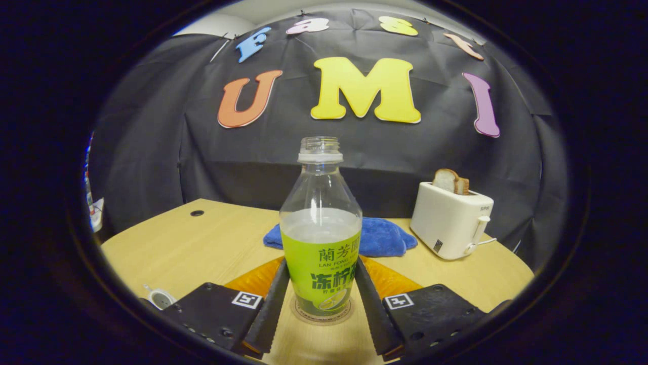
Input: Depth reading at the point at (278, 300)?
1) 5.9 cm 2) 8.6 cm
Output: 2
Input: Is the point at (325, 305) less than 30 cm from the camera?
1) No 2) Yes
Output: 2
Input: how far away is the point at (322, 115) from the camera in this shot
1) 96.9 cm 2) 51.5 cm
Output: 2
Input: Could you estimate how far the point at (258, 274) is from the camera?
1) 20.3 cm 2) 5.3 cm 3) 2.7 cm 4) 10.4 cm
Output: 4
Input: What depth would a depth sensor at the camera report for the point at (429, 178)?
1) 50.2 cm 2) 92.6 cm
Output: 1
Input: In this picture, how far from the camera is the point at (324, 221)?
1) 16.3 cm 2) 10.1 cm
Output: 2
Input: The point at (309, 250) — depth?
1) 10.1 cm 2) 14.9 cm
Output: 1
